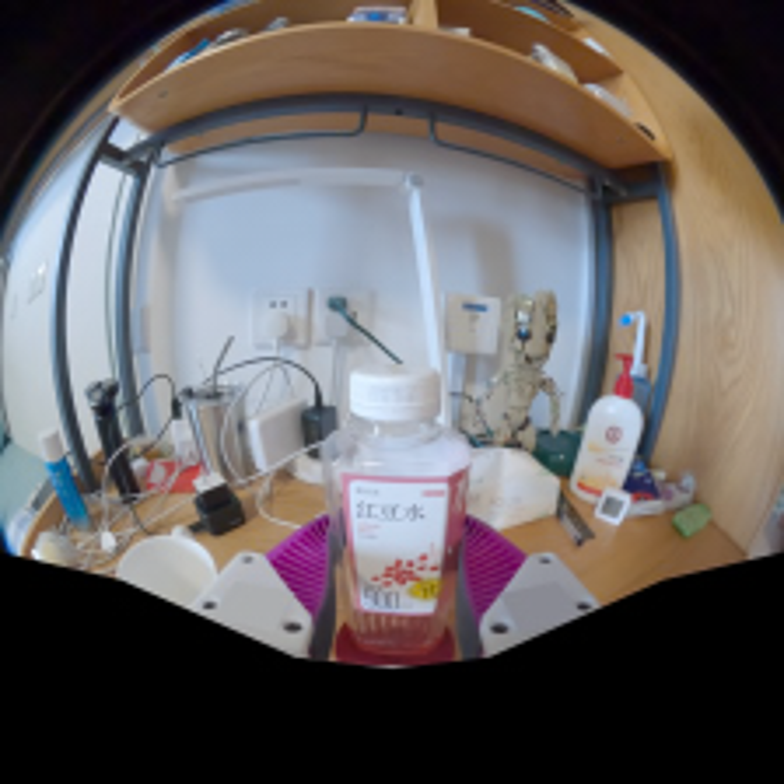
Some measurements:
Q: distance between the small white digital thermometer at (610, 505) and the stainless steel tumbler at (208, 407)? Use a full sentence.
Between the small white digital thermometer at (610, 505) and the stainless steel tumbler at (208, 407), the distance is 47.6 cm.
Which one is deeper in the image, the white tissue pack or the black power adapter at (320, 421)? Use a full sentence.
Of the pair the black power adapter at (320, 421) and the white tissue pack, the one farther out is the black power adapter.
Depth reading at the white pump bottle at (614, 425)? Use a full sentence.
The range from the camera to the white pump bottle at (614, 425) is 28.7 cm.
